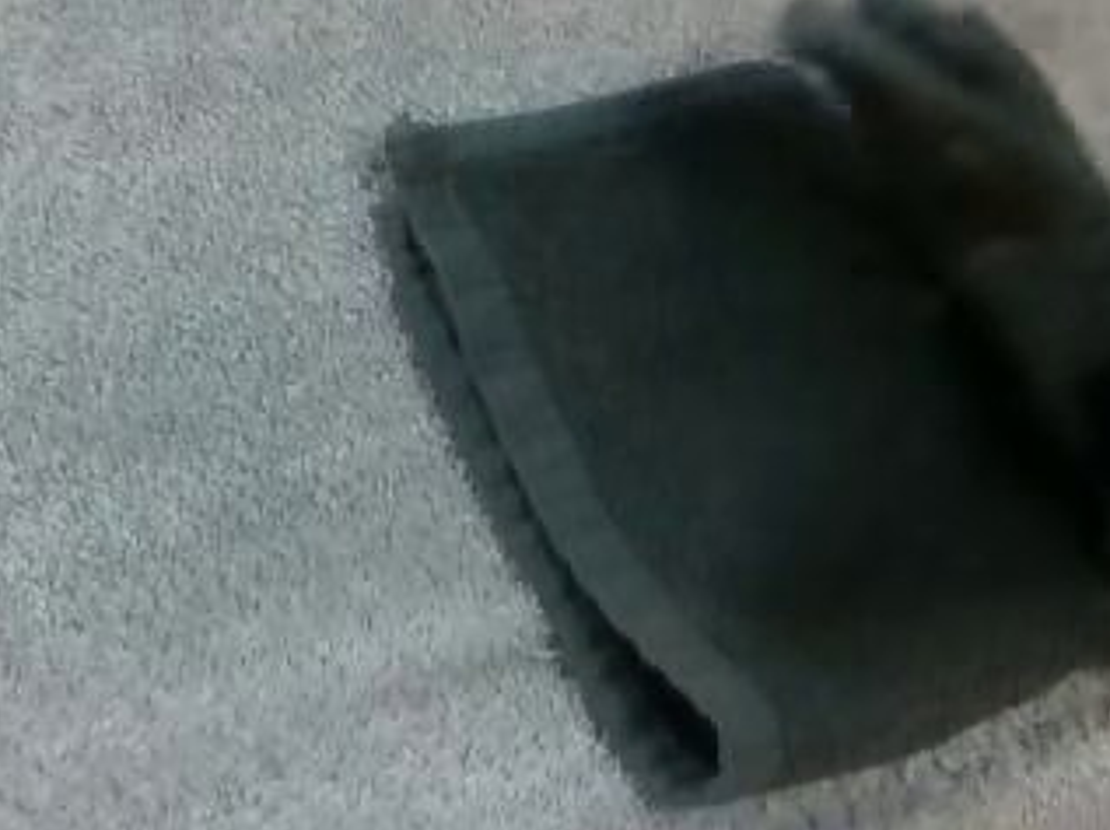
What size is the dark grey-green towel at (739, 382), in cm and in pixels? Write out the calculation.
Actual size: about 15.4 cm
Edge pixels: (591, 101), (932, 745)
Apparent size = sqrt((932 - 591)^2 + (745 - 101)^2) = 729 px
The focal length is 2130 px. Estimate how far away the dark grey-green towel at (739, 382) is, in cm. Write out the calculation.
Depth = focal length * actual size / apparent size = 2130 * 15.4 / 729 = 45.0 cm
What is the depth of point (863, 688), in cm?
43.4
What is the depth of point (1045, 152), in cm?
48.1
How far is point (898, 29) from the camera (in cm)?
49.6
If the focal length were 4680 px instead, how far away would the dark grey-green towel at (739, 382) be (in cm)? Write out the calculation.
Depth = focal length * actual size / apparent size = 4680 * 15.4 / 729 = 98.9 cm
